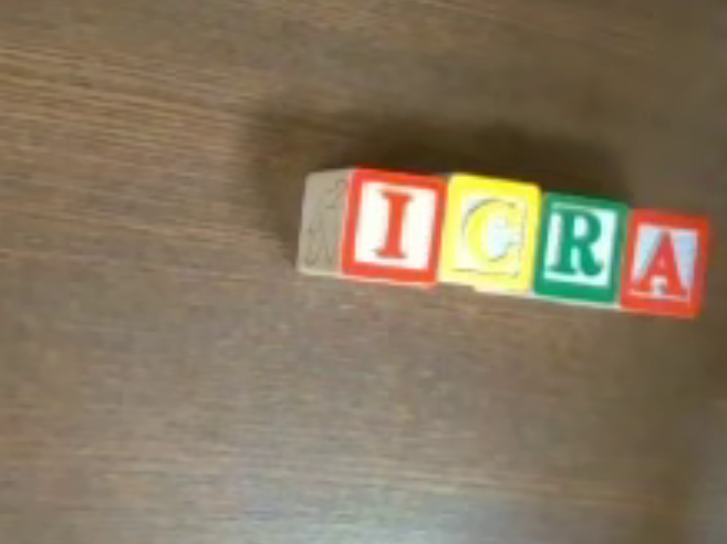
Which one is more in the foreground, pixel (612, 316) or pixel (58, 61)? Pixel (58, 61)
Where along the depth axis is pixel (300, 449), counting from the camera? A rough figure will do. 0.33m
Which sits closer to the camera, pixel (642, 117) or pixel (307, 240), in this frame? Pixel (307, 240)
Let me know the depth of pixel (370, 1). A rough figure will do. 0.33m
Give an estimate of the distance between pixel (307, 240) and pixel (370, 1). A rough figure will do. 0.07m
